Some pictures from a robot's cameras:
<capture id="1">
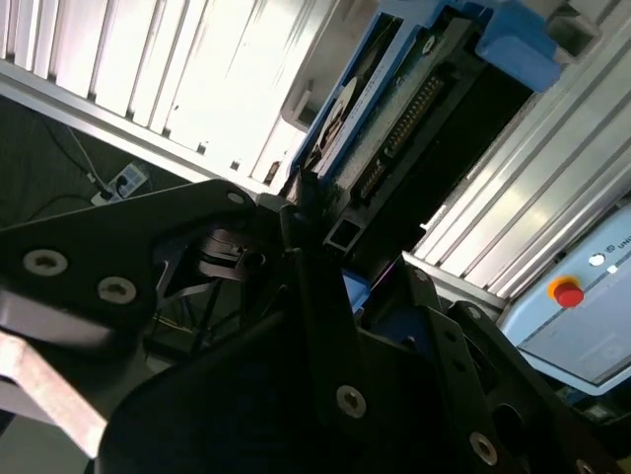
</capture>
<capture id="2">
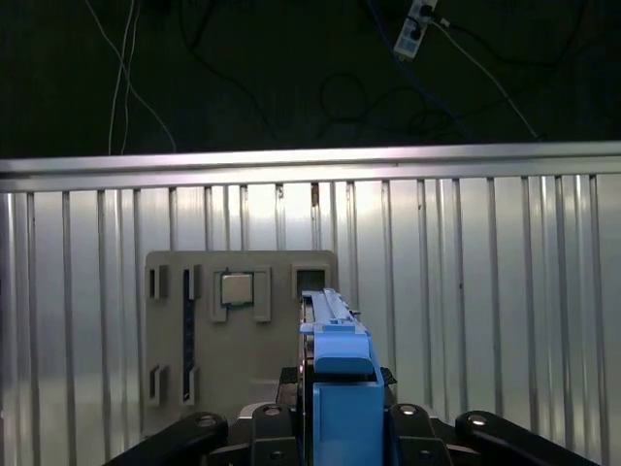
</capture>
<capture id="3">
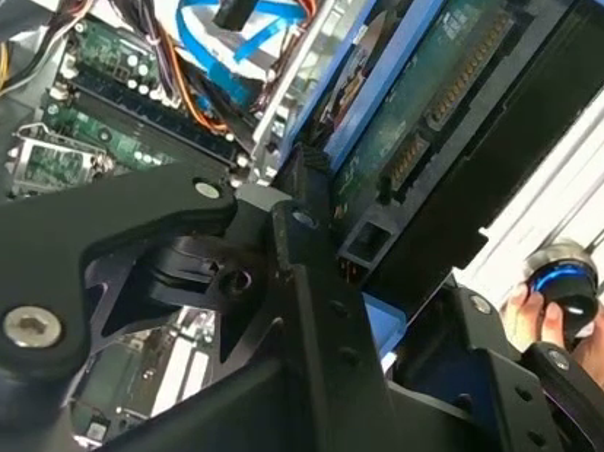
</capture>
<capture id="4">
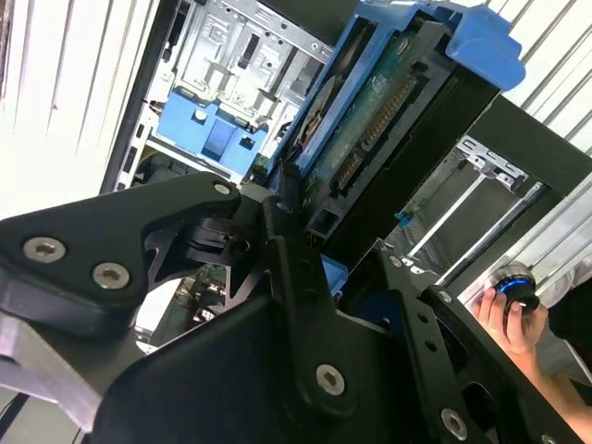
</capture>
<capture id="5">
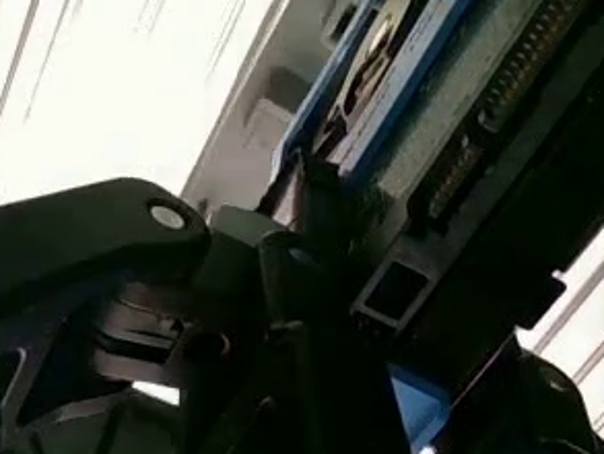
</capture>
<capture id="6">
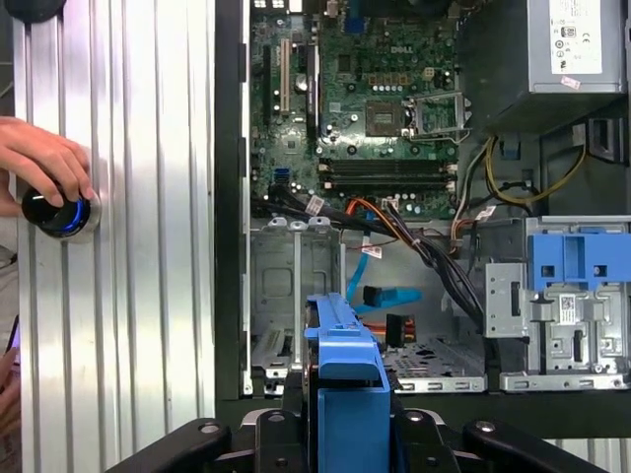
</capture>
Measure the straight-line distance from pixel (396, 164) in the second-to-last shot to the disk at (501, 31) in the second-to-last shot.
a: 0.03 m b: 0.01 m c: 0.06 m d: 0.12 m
a
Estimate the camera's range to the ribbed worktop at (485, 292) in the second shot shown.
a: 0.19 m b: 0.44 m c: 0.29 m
b
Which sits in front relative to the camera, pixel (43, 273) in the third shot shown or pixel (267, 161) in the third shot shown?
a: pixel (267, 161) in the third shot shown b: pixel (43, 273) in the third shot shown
b
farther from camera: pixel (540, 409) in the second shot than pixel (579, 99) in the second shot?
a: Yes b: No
b
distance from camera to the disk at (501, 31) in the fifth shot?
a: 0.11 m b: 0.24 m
a
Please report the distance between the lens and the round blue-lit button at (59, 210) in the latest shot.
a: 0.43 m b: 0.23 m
a
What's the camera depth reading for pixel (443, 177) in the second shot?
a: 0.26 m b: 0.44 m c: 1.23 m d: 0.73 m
b
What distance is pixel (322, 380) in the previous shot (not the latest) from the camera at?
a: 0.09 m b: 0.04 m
a
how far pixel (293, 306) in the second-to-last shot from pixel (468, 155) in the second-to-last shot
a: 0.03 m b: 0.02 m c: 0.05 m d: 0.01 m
a
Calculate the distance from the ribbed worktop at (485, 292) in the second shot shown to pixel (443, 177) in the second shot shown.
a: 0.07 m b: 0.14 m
b
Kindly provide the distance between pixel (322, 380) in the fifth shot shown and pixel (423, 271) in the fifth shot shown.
0.03 m
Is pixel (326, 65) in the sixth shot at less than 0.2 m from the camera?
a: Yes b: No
b
